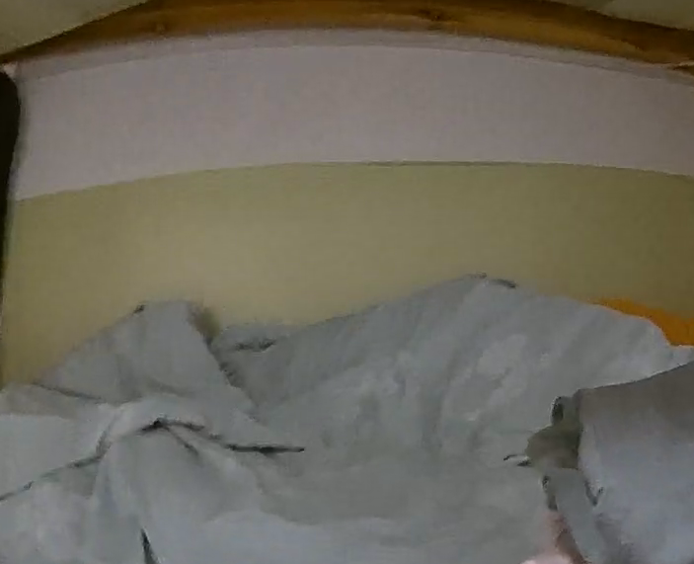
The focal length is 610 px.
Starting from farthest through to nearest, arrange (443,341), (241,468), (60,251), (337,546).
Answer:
(60,251) > (443,341) > (241,468) > (337,546)

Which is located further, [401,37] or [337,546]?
[401,37]

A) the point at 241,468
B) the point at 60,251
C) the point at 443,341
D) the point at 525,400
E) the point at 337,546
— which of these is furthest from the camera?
the point at 60,251

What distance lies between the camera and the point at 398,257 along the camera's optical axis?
1.047m

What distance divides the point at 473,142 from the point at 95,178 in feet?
2.269

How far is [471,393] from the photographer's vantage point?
2.206ft

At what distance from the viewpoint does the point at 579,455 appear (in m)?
0.212

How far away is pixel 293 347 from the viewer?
2.954ft

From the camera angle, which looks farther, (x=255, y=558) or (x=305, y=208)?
(x=305, y=208)

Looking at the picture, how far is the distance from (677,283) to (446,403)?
700mm

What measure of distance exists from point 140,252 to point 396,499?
2.385 feet

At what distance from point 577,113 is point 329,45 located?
500mm

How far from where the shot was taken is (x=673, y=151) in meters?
1.143

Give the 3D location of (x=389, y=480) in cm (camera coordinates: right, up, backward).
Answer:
(3.3, -16.4, -48.7)

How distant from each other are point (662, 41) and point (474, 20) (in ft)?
1.370

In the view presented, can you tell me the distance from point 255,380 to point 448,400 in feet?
1.010

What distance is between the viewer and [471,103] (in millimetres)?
1114

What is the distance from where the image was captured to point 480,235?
106.9cm

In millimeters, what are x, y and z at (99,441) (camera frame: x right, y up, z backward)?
(-259, -145, -571)

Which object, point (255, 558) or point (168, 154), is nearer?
point (255, 558)

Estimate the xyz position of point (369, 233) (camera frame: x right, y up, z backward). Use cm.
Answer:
(3.7, 8.3, -105.2)

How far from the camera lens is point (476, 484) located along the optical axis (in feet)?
1.527

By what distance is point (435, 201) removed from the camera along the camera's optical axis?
107.4 centimetres
